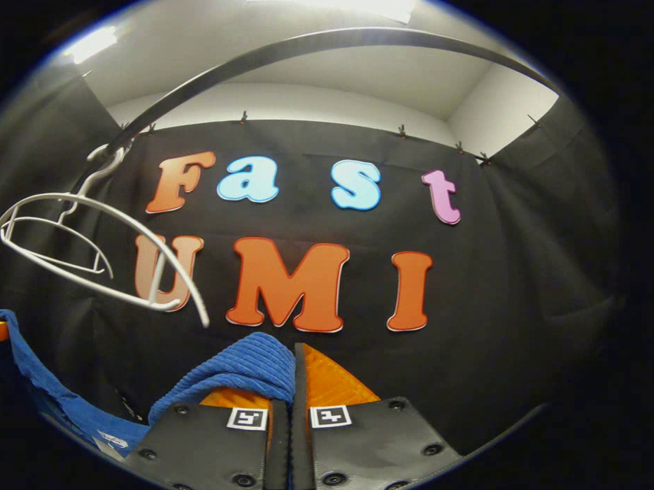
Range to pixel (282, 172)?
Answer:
roughly 93 centimetres
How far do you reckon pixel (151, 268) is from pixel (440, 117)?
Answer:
roughly 321 centimetres
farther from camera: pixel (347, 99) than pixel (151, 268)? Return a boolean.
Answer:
true
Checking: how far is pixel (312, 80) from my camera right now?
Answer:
roughly 163 centimetres
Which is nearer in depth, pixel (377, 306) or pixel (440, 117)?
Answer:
pixel (377, 306)
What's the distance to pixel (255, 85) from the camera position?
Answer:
roughly 152 centimetres
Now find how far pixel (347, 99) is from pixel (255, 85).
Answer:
roughly 87 centimetres
